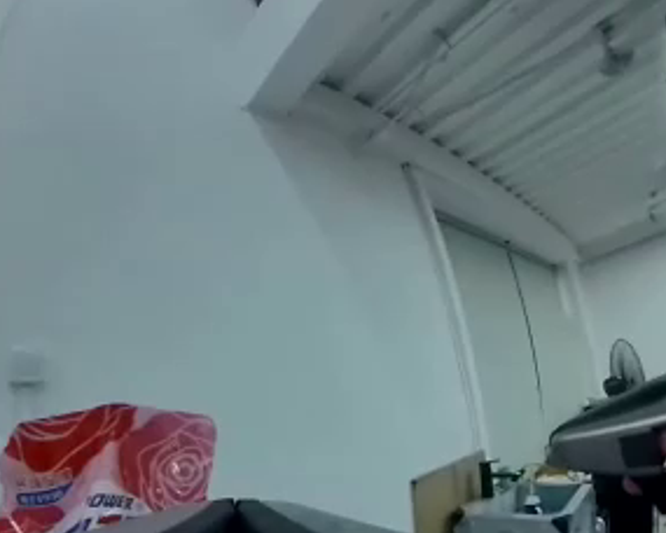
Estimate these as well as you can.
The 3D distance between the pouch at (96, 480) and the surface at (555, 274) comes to five hundred ninety-six centimetres.
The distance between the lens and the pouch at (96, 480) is eighteen centimetres.
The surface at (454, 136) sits two hundred sixty-seven centimetres from the camera.
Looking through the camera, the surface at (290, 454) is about one hundred five centimetres away.
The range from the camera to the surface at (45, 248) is seventy-eight centimetres.
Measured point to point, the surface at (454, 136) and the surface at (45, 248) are two hundred sixty-nine centimetres apart.
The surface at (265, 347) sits one hundred fourteen centimetres from the camera.
